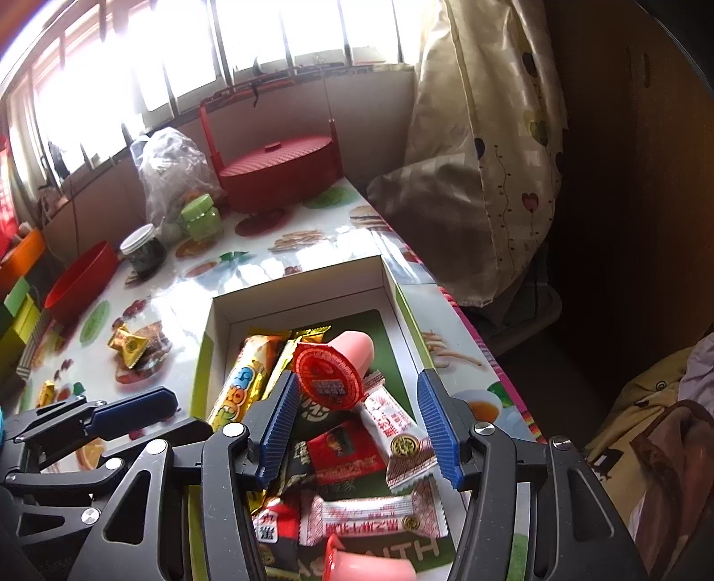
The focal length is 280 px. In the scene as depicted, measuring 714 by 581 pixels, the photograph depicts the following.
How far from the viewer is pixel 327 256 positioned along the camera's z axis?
285 millimetres

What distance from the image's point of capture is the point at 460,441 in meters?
0.070

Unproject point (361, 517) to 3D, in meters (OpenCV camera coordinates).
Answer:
(0.002, 0.103, 0.103)

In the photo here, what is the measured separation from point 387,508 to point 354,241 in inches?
10.08

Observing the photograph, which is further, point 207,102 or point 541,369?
point 541,369

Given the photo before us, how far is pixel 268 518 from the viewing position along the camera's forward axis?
104 millimetres

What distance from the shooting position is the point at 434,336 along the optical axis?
0.195m

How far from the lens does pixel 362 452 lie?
0.137m

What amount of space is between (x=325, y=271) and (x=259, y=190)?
25.6 cm

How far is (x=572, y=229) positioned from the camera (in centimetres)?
53.0

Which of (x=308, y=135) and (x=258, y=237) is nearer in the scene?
(x=258, y=237)

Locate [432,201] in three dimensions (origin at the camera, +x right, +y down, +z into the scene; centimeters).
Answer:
(15.7, -21.1, 52.6)

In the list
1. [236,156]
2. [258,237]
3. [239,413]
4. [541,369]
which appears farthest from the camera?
[541,369]

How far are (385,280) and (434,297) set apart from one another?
0.145 feet

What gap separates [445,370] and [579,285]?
69.2 cm

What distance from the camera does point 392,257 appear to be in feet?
0.882

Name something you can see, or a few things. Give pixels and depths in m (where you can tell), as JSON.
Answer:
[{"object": "gold wrapped candy", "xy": [127, 344], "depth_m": 0.216}, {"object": "red bowl", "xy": [80, 282]}, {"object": "red lid", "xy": [335, 371], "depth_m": 0.144}]

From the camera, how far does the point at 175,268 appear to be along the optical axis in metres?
0.336
